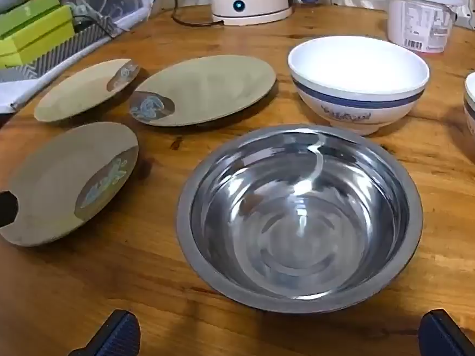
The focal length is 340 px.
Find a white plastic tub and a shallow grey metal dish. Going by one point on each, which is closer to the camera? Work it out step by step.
White plastic tub: at (420, 11), depth ≈ 34.4 cm
Shallow grey metal dish: at (294, 218), depth ≈ 21.2 cm
Compare the depths: 21.2 < 34.4
Closer to the camera: shallow grey metal dish
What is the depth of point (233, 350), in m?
0.161
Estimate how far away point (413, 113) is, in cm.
29.1
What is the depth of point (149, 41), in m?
0.488
